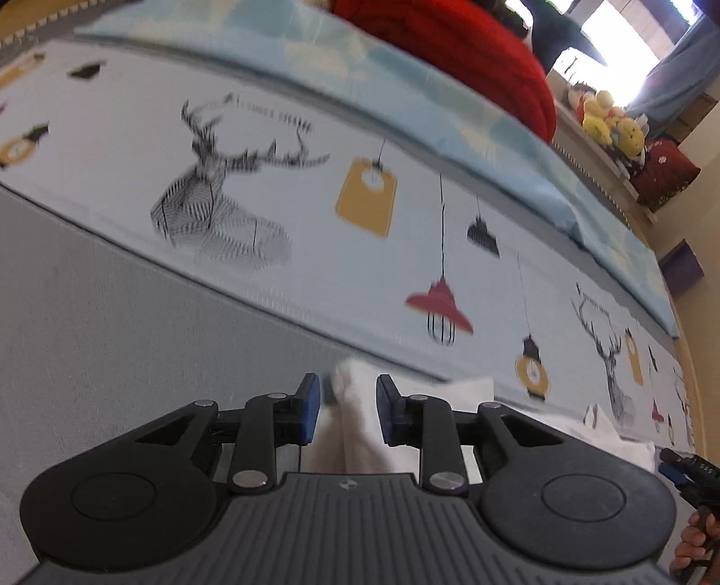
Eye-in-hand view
[request] I want to know how far the spot at pixel column 200, row 87 is from the camera.
[reply] 13.2 inches
[request] From where this photo was taken, how far away is the spot at pixel column 561, row 258?
[reply] 19.5 inches
[request] Figure out the depth difference between the spot at pixel column 509, row 272 and the closer plain grey bedcover located at column 113, row 315
[reply] 8.2 inches
[request] Which of the spot at pixel column 402, row 247 and the spot at pixel column 331, row 50 is at the greater distance from the camera?
[reply] The spot at pixel column 331, row 50
[request] Find the distance between the spot at pixel column 204, row 40 and the camera.
[reply] 14.8 inches
[request] How much is the distance from the spot at pixel column 200, row 87 to the plain grey bedcover located at column 113, row 315?
[reply] 12.8 inches
[request] How far away from the viewer does the spot at pixel column 112, row 336 sit?
[reply] 6.9 inches
